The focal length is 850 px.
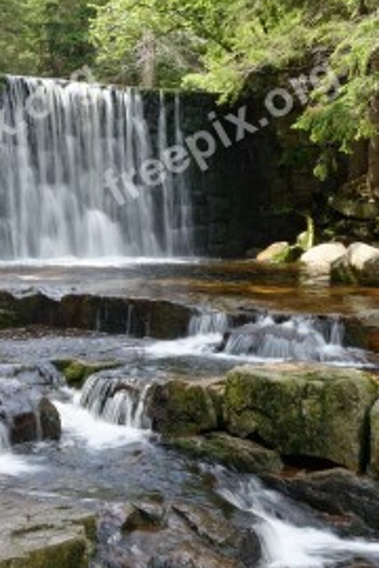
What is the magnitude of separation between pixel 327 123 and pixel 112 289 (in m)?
4.69

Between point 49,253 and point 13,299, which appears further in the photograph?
point 49,253

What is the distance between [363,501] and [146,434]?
208 centimetres

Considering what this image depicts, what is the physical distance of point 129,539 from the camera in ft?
19.8

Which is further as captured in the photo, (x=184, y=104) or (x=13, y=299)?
(x=184, y=104)

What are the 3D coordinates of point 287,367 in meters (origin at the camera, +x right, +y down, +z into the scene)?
(0.90, 0.76, 7.89)

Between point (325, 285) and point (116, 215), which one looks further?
point (116, 215)

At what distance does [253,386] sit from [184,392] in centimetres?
71

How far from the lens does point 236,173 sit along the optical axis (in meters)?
20.6

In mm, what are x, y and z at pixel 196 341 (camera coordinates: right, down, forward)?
(100, 689, 10513)

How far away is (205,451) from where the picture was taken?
296 inches

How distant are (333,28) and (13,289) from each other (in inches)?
281

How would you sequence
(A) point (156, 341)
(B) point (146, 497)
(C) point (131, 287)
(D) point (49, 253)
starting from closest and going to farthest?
(B) point (146, 497), (A) point (156, 341), (C) point (131, 287), (D) point (49, 253)

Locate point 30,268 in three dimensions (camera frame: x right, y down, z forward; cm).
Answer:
(-277, -30, 1541)

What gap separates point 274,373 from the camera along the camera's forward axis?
7620 mm

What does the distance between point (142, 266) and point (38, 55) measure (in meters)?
18.2

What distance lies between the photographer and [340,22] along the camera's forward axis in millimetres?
14836

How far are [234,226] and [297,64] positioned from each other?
4152 millimetres

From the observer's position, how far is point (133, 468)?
726 cm

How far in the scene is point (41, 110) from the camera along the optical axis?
60.4ft

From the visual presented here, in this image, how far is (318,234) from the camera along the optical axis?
724 inches

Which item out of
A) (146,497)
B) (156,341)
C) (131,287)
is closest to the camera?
(146,497)

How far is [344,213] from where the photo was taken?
1786 centimetres
